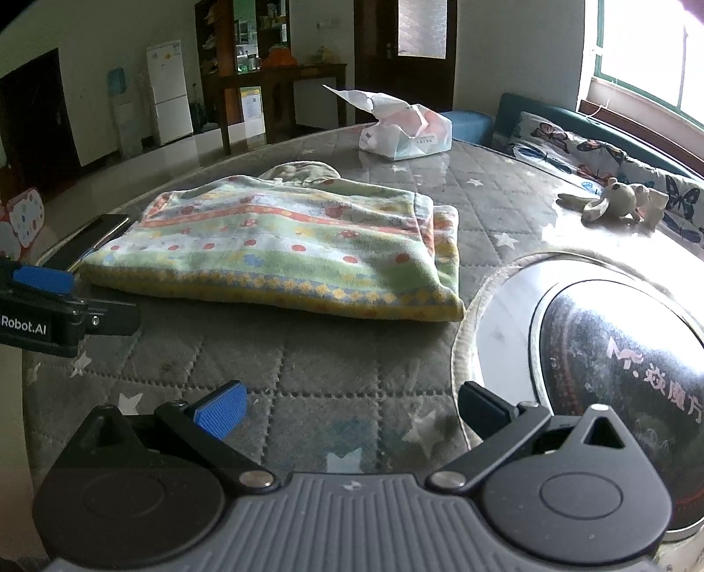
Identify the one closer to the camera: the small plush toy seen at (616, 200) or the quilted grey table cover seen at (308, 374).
quilted grey table cover
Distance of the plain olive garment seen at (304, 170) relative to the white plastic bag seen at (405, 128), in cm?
17.5
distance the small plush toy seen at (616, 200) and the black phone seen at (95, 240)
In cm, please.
64.9
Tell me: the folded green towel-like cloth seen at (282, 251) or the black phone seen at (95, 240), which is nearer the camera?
folded green towel-like cloth
